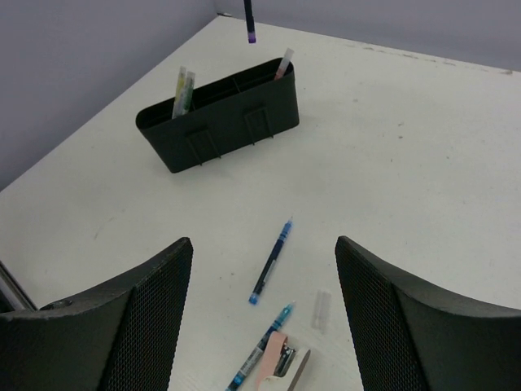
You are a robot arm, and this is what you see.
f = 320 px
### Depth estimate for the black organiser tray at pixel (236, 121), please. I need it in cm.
48.1 centimetres

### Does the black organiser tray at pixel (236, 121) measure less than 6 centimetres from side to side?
no

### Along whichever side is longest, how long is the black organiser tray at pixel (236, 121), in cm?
22.7 centimetres

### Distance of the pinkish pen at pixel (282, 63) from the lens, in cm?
46.2 centimetres

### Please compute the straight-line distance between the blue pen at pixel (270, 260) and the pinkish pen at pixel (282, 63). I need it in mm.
281 millimetres

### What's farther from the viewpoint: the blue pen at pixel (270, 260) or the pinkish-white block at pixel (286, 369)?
the blue pen

